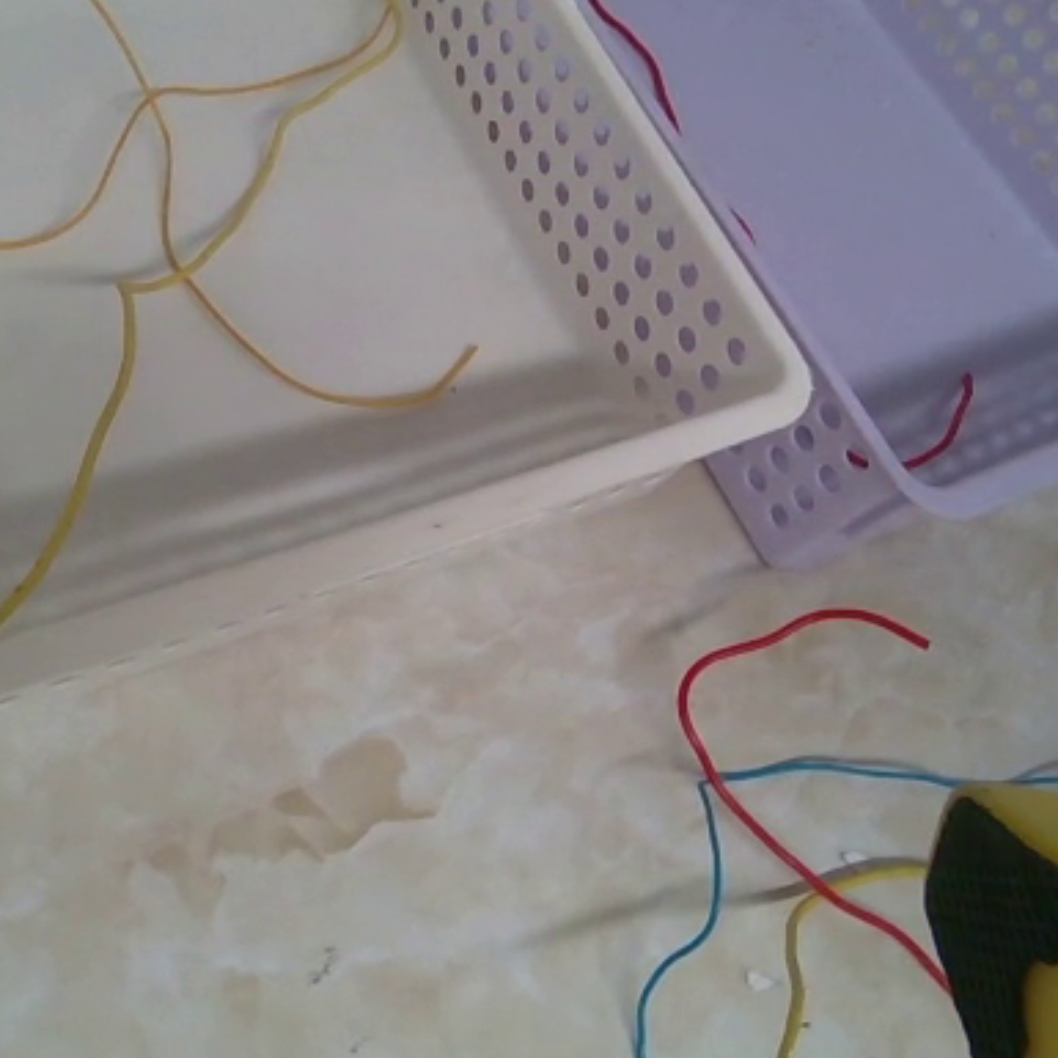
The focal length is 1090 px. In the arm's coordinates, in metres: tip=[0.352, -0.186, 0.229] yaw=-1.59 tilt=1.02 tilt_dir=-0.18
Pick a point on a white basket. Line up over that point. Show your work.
White basket: at (416, 234)
Going straight down, the gripper lands at: (169, 994)
Error right in the image ≈ 0.062 m
Error up in the image ≈ 0.253 m
Image right, in the arm's axes = (cos(yaw), sin(yaw)) = (cos(-1.59), sin(-1.59)) = (-0.019, -1.000)
Image up, in the arm's axes = (-sin(yaw), cos(yaw)) = (1.000, -0.019)
Move = error right × image right + error up × image up = 0.062 × (-0.019, -1.000) + 0.253 × (1.000, -0.019) = (0.252, -0.067) m
Target = tip + move = (0.352, -0.186) + (0.252, -0.067) = (0.604, -0.253) m
Distance to move = √(0.252² + (-0.067)²) = 0.261 m
Already lined up (within 0.02 m)? 0.261 ≥ 0.02, so no
